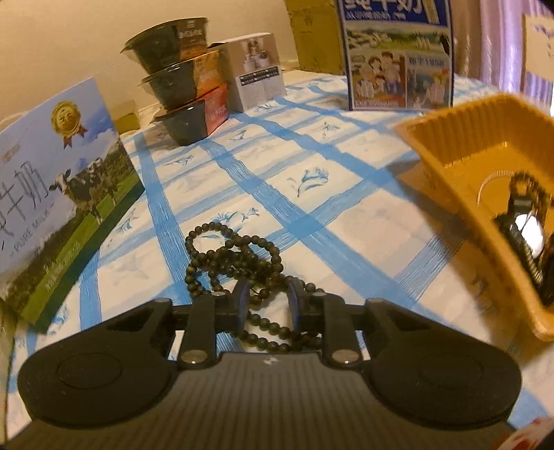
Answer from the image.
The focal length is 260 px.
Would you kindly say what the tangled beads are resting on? The tangled beads are resting on a striped cloth.
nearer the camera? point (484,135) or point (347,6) Point (484,135).
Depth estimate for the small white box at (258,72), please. About 54.8 cm.
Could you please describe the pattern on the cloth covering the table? The cloth has blue stripes on a pale background.
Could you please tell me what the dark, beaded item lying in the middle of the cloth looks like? A dark string of beads
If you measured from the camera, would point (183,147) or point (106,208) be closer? Point (106,208).
